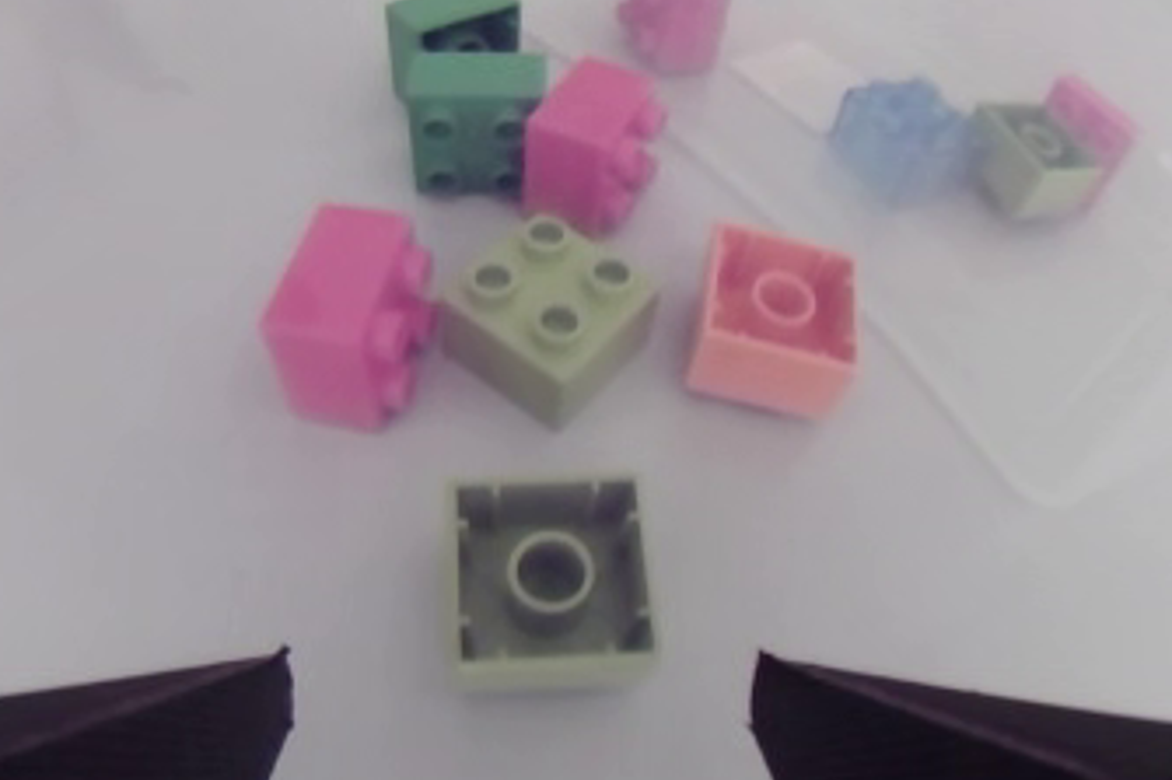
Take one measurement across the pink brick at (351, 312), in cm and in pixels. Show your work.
Real size ≈ 4.2 cm
Edges: (317, 416), (385, 211)
Size in the image = √((385 - 317)² + (416 - 211)²) = 216 px
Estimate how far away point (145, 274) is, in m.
0.18
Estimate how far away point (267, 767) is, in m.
0.09
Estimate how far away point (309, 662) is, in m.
0.14
